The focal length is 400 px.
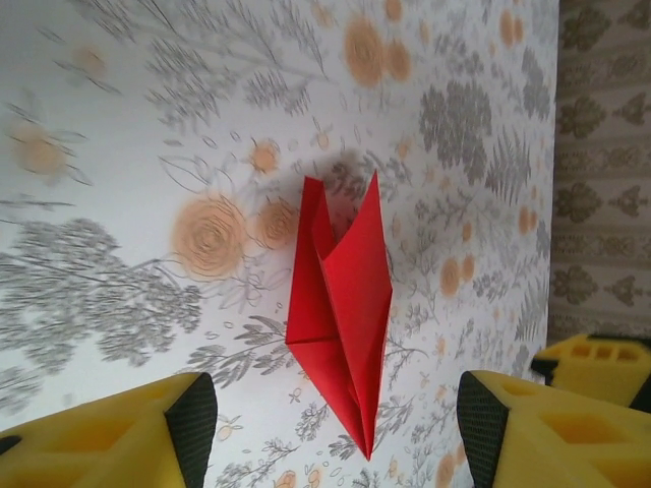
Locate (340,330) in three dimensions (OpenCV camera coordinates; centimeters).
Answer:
(0.7, 5.1, 23.3)

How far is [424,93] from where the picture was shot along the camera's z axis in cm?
33.6

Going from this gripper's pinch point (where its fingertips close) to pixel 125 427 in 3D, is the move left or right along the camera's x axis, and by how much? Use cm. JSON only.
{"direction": "left", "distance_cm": 3.8}

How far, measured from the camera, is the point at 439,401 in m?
0.386

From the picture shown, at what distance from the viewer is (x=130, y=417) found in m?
0.070

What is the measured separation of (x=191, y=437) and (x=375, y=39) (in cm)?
28.4

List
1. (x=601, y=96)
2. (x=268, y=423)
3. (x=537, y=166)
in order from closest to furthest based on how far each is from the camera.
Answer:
(x=268, y=423) → (x=537, y=166) → (x=601, y=96)

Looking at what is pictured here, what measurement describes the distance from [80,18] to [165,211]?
0.081 metres

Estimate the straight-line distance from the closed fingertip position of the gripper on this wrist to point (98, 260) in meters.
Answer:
0.121

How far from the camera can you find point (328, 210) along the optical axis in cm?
25.8

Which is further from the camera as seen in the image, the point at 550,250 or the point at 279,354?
the point at 550,250

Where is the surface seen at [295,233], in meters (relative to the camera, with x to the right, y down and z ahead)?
(-0.020, -0.007, 0.239)

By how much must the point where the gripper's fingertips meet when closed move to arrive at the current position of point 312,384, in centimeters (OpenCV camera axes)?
(-1.2, 5.7, 16.3)

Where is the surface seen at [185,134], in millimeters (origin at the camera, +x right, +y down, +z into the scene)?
(-67, -52, 186)

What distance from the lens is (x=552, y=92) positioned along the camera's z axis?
0.602m

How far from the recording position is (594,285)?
0.655 metres

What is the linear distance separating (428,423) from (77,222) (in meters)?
0.341

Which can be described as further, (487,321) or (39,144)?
(487,321)

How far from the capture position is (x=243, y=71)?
207 millimetres

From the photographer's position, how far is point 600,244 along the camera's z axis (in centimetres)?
64.6

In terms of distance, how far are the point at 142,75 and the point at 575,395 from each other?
0.189m

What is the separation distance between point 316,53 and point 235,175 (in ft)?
0.324

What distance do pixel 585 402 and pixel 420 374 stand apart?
11.86 inches

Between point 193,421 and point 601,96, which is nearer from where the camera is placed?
point 193,421

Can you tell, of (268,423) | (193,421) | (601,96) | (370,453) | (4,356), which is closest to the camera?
(193,421)

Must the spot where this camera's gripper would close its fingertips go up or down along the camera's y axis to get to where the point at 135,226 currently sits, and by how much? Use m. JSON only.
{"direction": "up", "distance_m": 0.042}

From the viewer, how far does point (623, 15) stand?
612 millimetres
